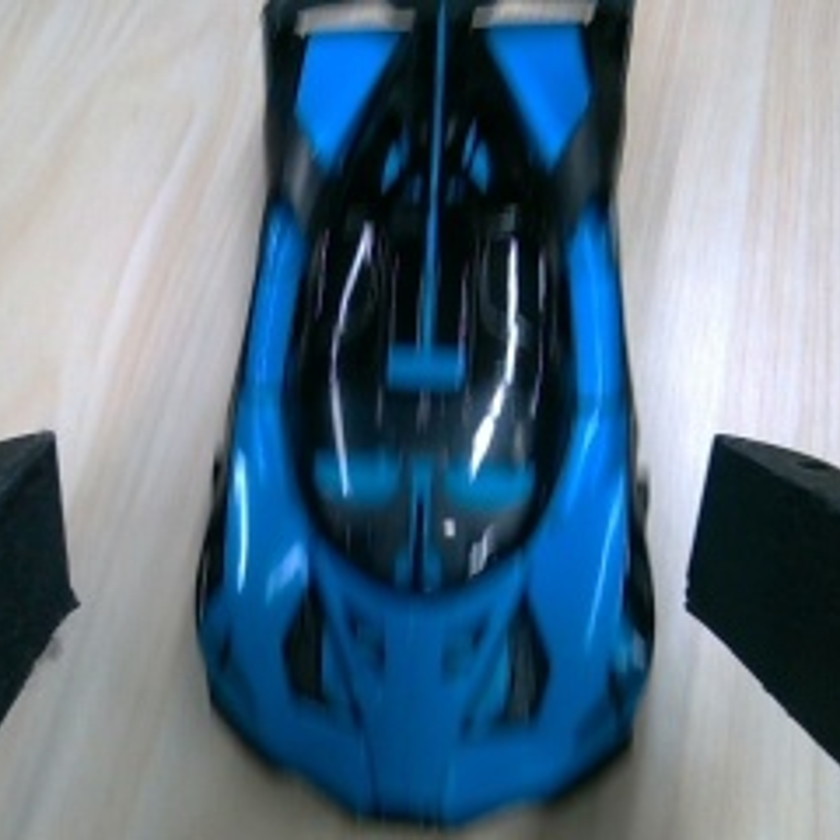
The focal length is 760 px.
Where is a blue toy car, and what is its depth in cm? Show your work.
Pixel: (428, 575)
Edges: (232, 413), (631, 413)
Size in the image = 631 - 232 = 399 px
True size: about 5.4 cm
Distance = focal length * true size / size in the image = 760 * 5.4 / 399 = 10.3 cm
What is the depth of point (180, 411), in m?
0.153
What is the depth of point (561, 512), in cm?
9.5
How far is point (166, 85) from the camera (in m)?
0.185
